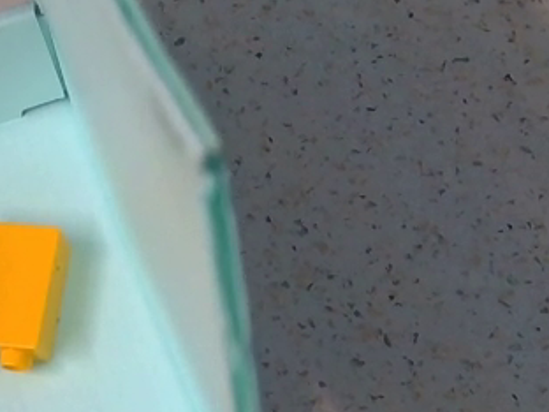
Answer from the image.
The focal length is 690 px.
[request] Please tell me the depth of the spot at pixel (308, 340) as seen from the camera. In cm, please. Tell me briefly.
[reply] I'd say 21 cm.
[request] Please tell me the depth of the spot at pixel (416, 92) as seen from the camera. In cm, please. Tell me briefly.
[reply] I'd say 25 cm.
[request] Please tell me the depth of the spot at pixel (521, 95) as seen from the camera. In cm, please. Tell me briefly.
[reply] I'd say 26 cm.
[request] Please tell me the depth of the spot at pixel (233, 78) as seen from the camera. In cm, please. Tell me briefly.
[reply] I'd say 25 cm.
